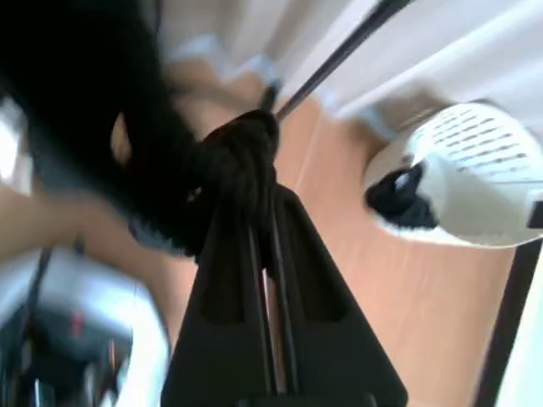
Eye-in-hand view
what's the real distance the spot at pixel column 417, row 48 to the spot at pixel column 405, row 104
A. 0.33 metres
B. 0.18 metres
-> A. 0.33 metres
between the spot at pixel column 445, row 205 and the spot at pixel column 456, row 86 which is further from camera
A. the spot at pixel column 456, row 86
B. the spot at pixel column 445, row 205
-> B. the spot at pixel column 445, row 205
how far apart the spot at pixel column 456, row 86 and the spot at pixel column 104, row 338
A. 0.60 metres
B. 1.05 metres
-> B. 1.05 metres
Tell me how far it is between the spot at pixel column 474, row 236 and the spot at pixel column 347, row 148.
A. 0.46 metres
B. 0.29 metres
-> A. 0.46 metres
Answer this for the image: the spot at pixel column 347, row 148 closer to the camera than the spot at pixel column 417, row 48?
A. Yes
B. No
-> B. No
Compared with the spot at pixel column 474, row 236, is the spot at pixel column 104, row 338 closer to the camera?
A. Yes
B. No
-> A. Yes
